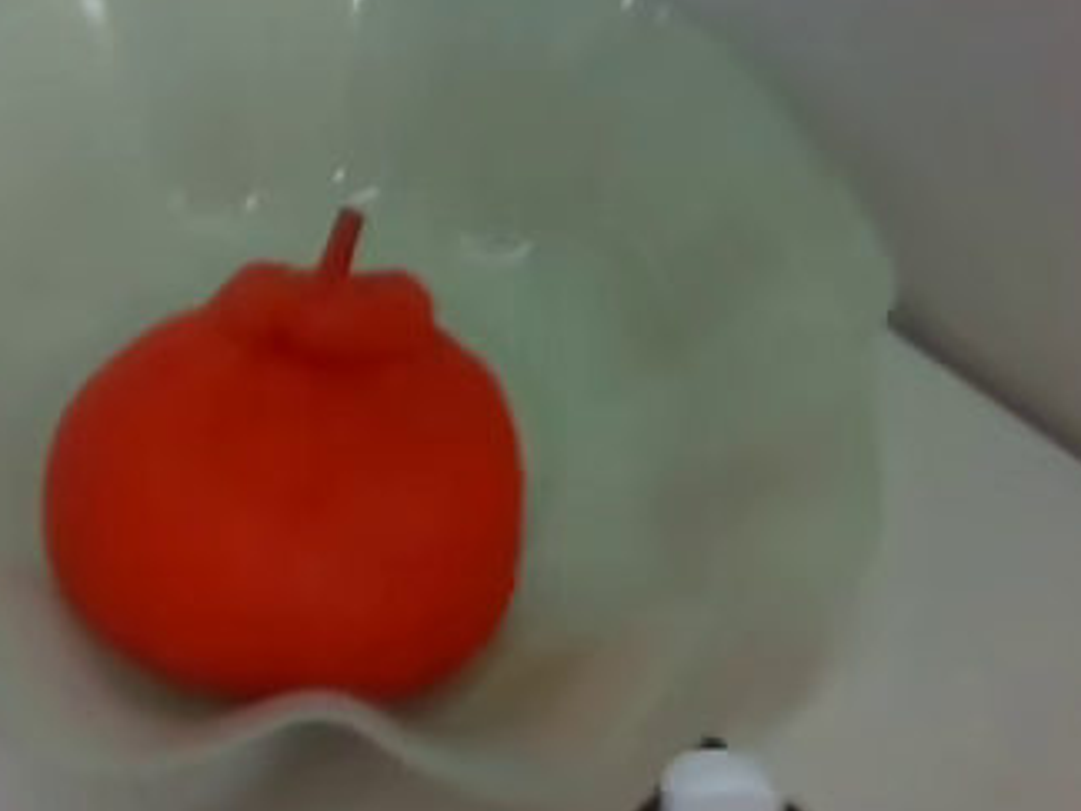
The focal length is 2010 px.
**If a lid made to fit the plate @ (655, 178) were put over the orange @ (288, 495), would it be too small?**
No

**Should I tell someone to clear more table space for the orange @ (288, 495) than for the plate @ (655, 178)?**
No

